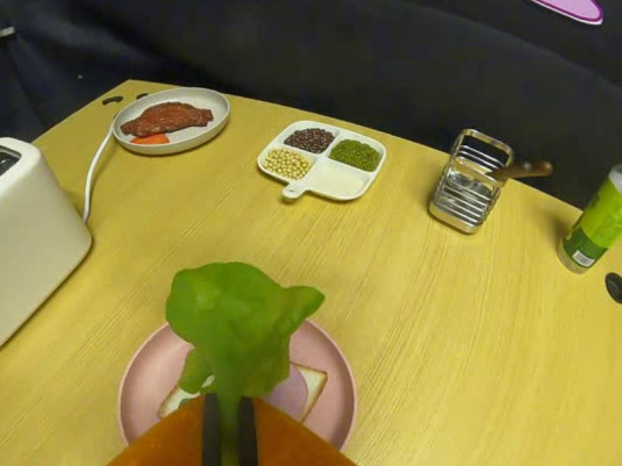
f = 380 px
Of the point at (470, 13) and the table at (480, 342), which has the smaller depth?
The table at (480, 342).

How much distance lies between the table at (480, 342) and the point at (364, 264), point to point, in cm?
I get 15.8 cm.

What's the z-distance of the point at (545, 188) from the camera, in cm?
I'd estimate 57.5 cm.

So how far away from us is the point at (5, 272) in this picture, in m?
Somewhere near 0.268 m.

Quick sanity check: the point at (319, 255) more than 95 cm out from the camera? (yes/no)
no

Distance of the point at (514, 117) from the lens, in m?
It's 0.527 m away.

